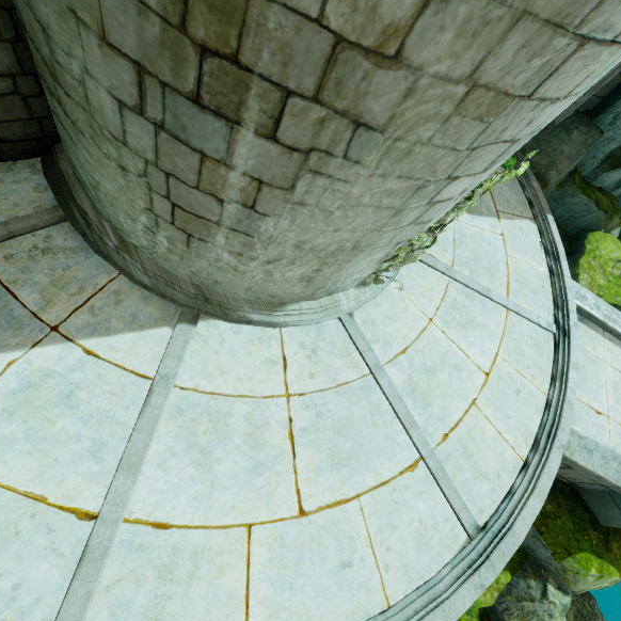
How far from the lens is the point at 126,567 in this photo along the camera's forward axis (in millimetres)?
3456

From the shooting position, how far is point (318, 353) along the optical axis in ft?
16.6

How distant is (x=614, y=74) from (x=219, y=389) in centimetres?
1028

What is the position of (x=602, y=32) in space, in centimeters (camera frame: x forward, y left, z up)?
(195, -168, 160)

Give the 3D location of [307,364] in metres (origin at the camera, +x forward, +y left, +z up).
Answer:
(4.94, 0.04, -0.78)

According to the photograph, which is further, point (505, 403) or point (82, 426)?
point (505, 403)

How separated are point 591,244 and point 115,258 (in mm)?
11706

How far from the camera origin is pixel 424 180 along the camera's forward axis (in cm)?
287

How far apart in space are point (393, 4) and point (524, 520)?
20.9 feet

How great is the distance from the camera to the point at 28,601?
3.13 m

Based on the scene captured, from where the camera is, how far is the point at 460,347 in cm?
610

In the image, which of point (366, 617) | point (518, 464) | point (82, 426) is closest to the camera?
point (82, 426)

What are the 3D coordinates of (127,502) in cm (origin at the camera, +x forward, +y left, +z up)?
(361, 193, -202)

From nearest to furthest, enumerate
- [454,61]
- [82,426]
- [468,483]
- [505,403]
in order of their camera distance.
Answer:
[454,61] → [82,426] → [468,483] → [505,403]

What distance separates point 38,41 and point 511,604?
10893mm

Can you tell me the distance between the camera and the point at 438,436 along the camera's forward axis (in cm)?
528

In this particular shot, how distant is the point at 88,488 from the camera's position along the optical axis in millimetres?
3570

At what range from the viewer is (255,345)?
477 centimetres

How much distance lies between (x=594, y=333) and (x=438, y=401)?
5.14 meters

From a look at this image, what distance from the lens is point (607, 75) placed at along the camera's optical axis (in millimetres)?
7411

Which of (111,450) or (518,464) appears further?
(518,464)

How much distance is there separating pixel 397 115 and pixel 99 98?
225 centimetres

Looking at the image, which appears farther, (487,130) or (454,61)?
(487,130)
